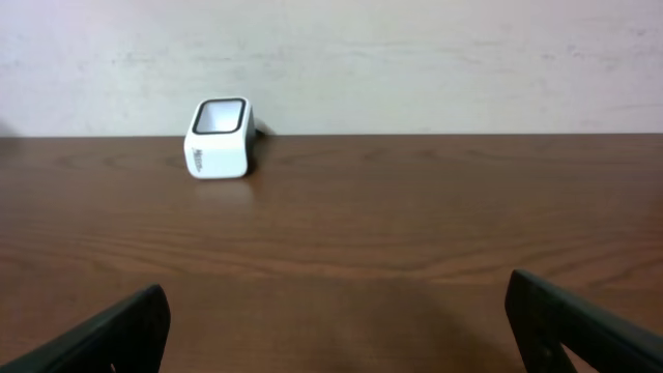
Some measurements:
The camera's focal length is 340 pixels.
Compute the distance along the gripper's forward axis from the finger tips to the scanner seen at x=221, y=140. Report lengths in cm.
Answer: 37.7 cm
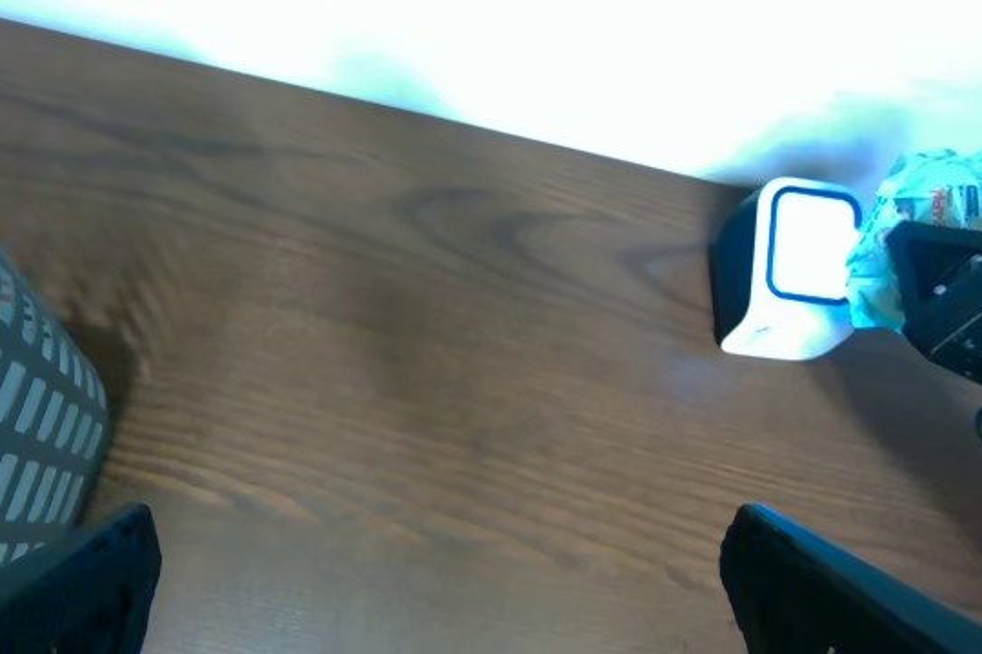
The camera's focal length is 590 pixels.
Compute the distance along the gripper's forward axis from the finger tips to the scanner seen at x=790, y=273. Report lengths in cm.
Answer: 33.3 cm
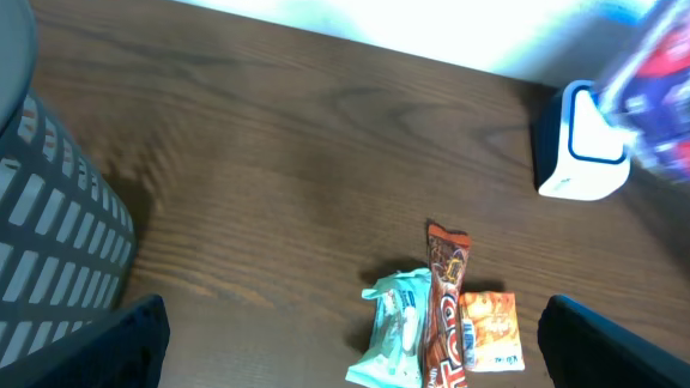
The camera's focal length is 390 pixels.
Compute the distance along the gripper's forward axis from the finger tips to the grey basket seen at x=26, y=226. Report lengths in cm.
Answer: 10.0 cm
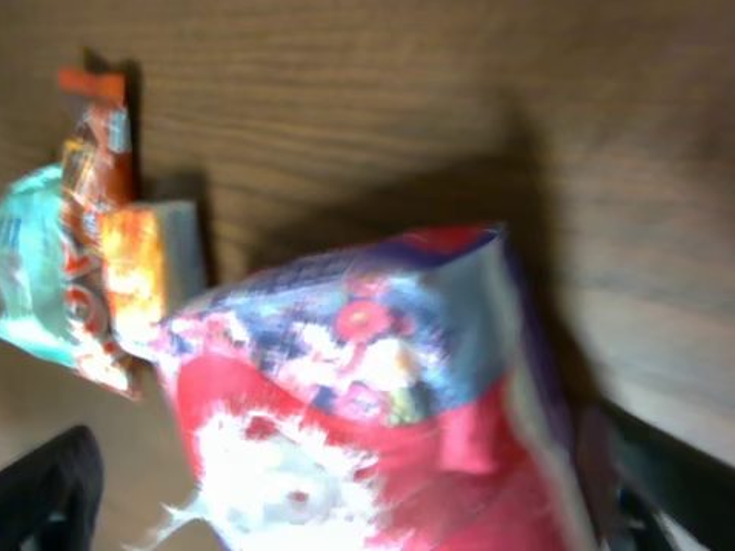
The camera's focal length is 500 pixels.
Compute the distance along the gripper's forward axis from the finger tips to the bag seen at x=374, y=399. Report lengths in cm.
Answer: 2.7 cm
